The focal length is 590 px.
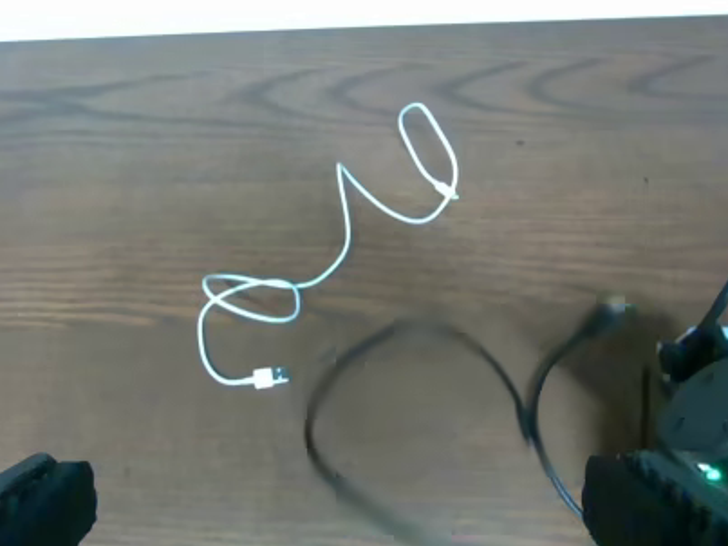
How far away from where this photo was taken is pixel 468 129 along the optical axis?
0.579 meters

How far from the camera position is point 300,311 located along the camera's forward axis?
0.482 metres

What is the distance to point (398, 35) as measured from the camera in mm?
643

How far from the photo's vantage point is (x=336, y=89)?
0.602m

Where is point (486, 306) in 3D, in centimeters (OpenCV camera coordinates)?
(10.1, 2.8, 48.8)

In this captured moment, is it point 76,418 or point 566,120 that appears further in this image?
point 566,120

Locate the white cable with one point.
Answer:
(345,244)

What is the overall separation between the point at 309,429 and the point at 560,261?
25.5 cm

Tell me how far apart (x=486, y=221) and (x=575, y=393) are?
16.5cm

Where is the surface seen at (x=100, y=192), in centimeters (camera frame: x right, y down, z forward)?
(-24.6, -7.5, 53.6)

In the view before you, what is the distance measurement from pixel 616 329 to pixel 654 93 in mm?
276

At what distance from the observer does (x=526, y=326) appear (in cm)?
48.0

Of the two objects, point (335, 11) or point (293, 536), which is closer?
point (293, 536)

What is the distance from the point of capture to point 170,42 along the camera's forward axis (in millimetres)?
633

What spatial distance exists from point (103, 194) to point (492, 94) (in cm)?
39.2

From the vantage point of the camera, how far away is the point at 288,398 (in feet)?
1.468

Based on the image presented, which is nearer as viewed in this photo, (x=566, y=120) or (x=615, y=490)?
(x=615, y=490)

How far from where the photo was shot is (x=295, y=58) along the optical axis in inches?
24.52
